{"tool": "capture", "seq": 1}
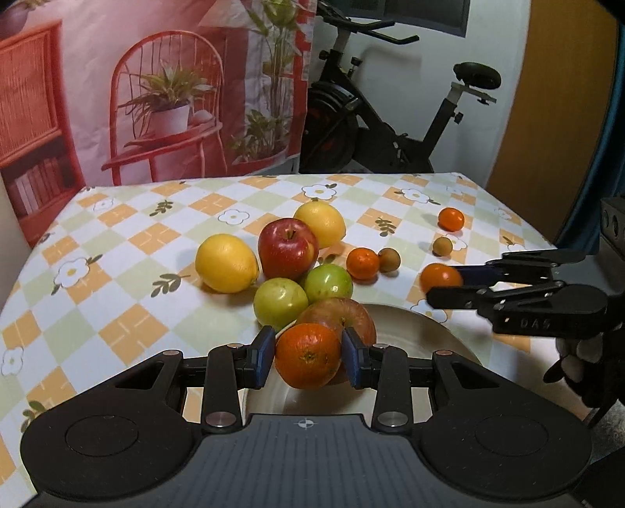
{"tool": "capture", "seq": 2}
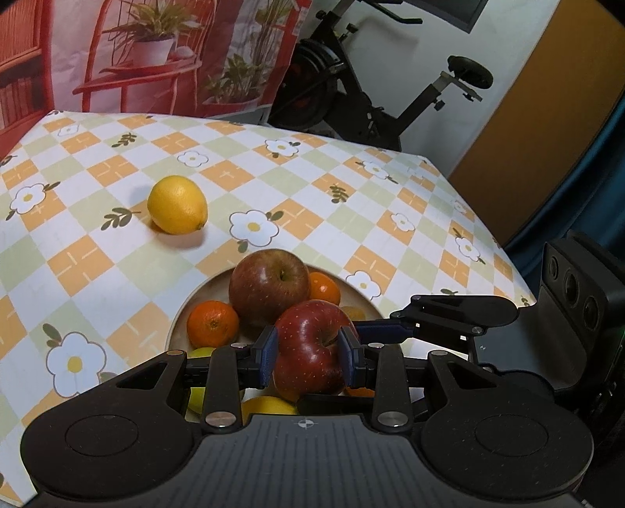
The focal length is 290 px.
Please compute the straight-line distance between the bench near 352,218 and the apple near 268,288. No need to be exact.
around 220 mm
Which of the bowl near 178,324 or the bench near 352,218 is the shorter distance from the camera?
the bowl
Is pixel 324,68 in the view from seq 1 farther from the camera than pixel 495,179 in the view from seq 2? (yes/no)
yes
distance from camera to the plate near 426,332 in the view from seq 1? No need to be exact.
around 245 mm
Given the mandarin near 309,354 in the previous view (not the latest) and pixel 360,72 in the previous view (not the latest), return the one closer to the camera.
the mandarin near 309,354 in the previous view (not the latest)
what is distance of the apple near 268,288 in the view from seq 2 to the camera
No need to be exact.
around 208 mm
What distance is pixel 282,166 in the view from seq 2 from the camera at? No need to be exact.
around 421 mm
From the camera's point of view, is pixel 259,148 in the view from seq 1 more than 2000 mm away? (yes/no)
no
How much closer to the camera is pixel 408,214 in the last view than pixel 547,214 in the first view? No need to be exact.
256 mm
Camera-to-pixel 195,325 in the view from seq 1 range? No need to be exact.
around 253 mm
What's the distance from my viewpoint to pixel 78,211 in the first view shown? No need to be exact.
around 387 mm
